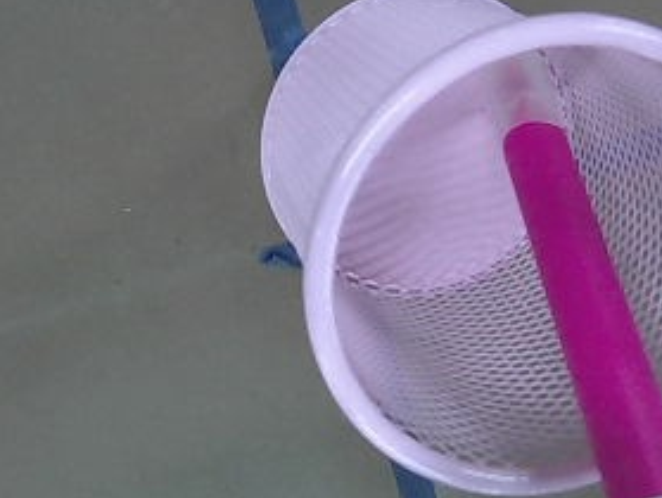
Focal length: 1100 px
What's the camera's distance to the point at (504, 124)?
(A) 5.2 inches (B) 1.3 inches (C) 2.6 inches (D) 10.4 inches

(D)

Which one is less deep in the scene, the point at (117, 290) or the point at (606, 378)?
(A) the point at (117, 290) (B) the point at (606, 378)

(B)

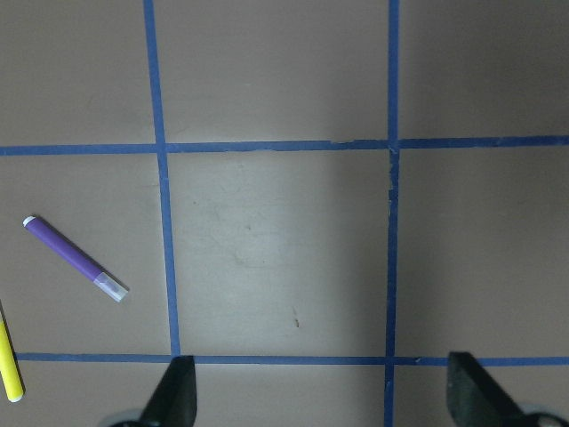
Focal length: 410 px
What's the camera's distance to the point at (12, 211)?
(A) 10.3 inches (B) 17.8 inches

(B)

